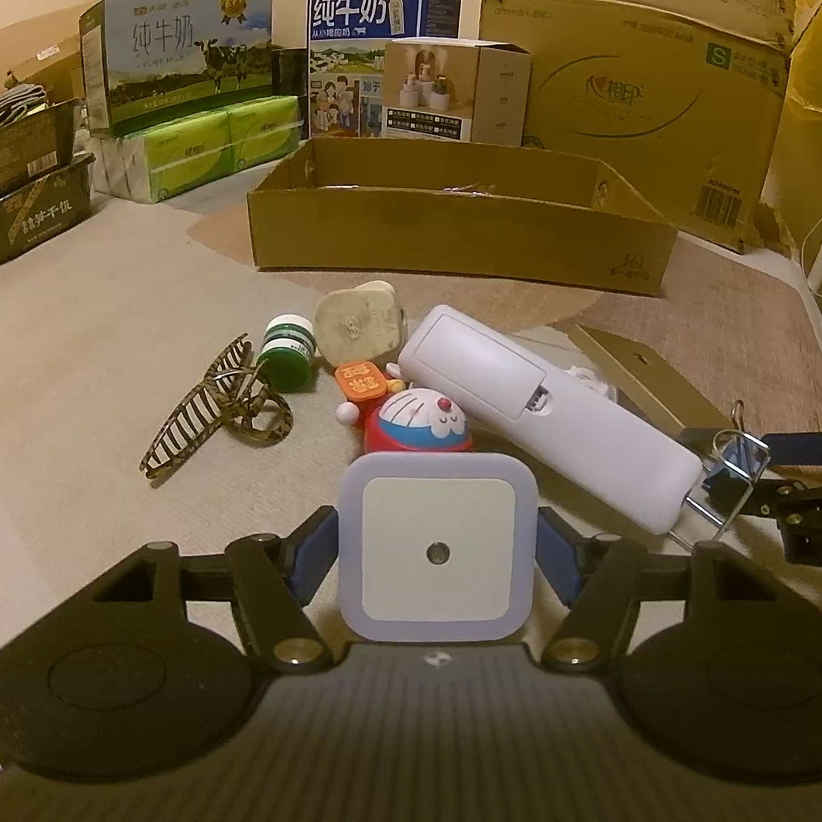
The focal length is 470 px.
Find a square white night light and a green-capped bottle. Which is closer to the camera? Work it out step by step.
Square white night light: at (437, 547), depth ≈ 13.6 cm
Green-capped bottle: at (289, 351), depth ≈ 23.6 cm
Depths: 13.6 < 23.6
Closer to the camera: square white night light
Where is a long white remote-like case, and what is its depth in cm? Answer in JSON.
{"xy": [545, 411], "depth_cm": 19.4}
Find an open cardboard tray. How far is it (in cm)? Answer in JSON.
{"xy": [456, 238], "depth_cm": 33.3}
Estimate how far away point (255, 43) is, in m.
0.510
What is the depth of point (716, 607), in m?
0.064
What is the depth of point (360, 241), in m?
0.335
